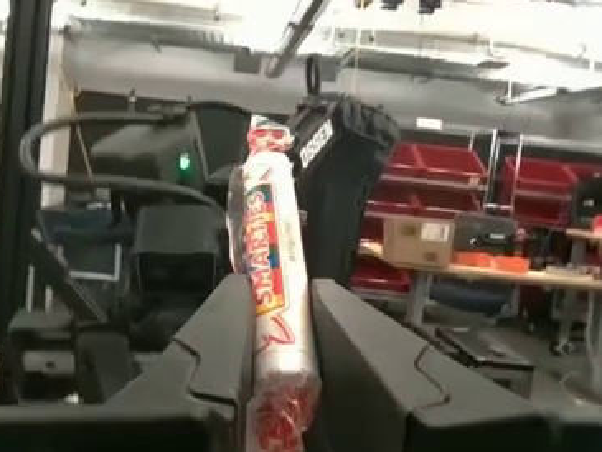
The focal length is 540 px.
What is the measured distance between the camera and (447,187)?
451.0 cm

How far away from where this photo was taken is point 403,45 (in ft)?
15.659

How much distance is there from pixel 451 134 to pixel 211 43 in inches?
88.74

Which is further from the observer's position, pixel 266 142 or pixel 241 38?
pixel 241 38

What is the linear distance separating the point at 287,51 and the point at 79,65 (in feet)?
6.131

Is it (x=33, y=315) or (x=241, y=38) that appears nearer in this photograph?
(x=33, y=315)

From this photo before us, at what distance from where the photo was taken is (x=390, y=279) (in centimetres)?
429.1

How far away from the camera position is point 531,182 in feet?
15.393

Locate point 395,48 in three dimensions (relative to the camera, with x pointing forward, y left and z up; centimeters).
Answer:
(477.5, -80.5, 155.9)

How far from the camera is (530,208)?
469.2cm

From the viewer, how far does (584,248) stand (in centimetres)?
394.8

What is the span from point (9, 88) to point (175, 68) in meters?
4.405

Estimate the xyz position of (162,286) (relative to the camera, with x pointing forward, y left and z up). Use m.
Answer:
(0.297, 0.079, -0.034)

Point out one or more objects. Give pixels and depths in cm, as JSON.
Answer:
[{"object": "thin pink-red stick candy", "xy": [271, 302], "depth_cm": 9.7}]

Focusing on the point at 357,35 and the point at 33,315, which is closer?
the point at 33,315

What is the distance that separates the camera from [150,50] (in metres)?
4.606

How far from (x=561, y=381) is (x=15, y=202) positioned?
377.6 cm

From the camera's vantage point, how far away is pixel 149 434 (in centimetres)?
3.4
